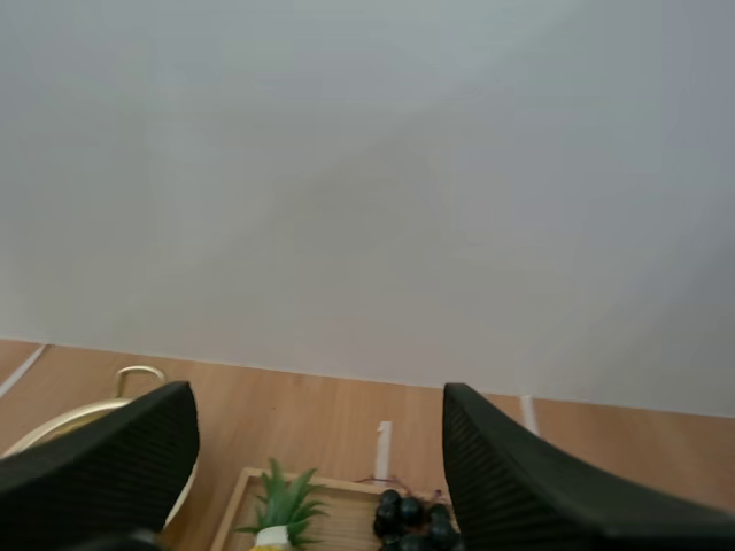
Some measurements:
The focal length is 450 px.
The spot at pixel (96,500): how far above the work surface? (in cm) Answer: The spot at pixel (96,500) is 33.3 cm above the work surface.
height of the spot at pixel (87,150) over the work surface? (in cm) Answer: Measured up from the work surface, the spot at pixel (87,150) is at 26.4 cm.
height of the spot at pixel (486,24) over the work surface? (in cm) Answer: The spot at pixel (486,24) is 37.8 cm above the work surface.
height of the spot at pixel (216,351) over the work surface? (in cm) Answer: Measured up from the work surface, the spot at pixel (216,351) is at 1.6 cm.
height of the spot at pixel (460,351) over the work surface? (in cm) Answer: The spot at pixel (460,351) is 5.6 cm above the work surface.
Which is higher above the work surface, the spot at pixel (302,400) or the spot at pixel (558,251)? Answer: Of the spot at pixel (302,400) and the spot at pixel (558,251), the spot at pixel (558,251) is higher.
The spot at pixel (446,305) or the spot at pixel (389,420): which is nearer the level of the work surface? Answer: Of the spot at pixel (446,305) and the spot at pixel (389,420), the spot at pixel (389,420) is lower.
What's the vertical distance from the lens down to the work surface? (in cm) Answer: The camera is 40.8 cm above the work surface.
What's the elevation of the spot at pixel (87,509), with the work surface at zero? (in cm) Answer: Relative to the work surface, the height of the spot at pixel (87,509) is 33.4 cm.
